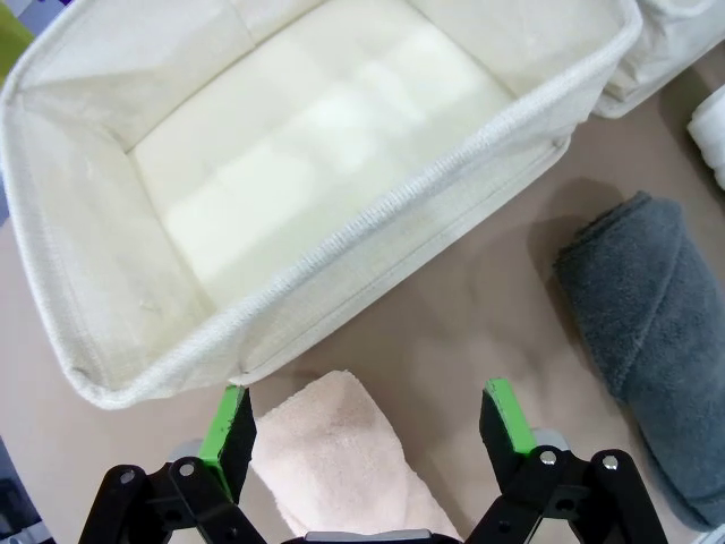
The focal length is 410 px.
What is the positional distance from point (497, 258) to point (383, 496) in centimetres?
15.6

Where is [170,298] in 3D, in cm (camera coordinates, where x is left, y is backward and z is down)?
(11.1, -22.2, 1.2)

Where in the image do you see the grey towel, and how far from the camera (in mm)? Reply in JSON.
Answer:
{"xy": [646, 329], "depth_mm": 171}

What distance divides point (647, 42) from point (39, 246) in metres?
0.33

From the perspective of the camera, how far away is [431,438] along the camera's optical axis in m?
0.24

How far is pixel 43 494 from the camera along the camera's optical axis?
0.925ft

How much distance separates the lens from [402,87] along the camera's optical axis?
265 millimetres

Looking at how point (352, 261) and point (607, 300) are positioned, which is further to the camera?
point (607, 300)

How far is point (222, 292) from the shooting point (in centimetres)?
26.4

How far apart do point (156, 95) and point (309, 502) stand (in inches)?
11.30

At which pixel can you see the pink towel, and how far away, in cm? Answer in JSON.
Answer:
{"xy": [339, 453], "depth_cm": 18.6}

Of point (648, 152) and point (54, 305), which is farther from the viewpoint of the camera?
point (648, 152)

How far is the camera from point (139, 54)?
216mm

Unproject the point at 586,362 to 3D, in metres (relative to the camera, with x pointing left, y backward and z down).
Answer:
(-0.145, -0.234, 0.054)

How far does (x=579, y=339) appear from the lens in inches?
9.29

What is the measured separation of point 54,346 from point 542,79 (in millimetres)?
280

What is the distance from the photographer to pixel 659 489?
212 millimetres

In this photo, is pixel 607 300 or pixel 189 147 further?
pixel 189 147

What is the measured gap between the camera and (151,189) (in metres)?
0.28
